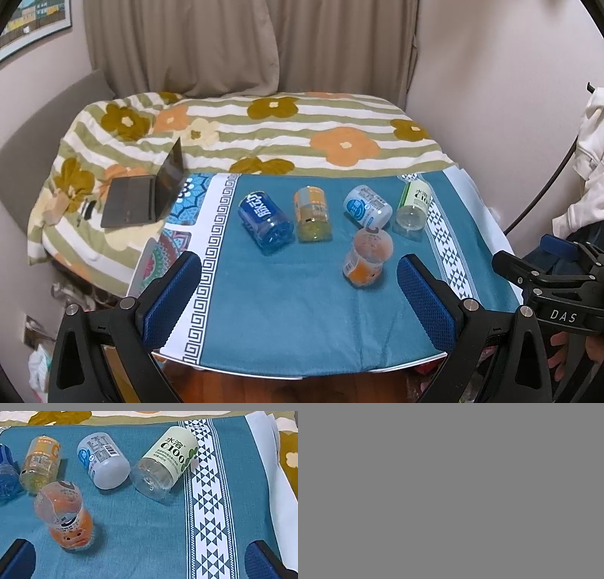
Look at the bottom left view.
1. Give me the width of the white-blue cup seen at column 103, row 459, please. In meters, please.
0.058 m.
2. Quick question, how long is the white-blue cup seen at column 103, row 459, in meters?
0.093 m.
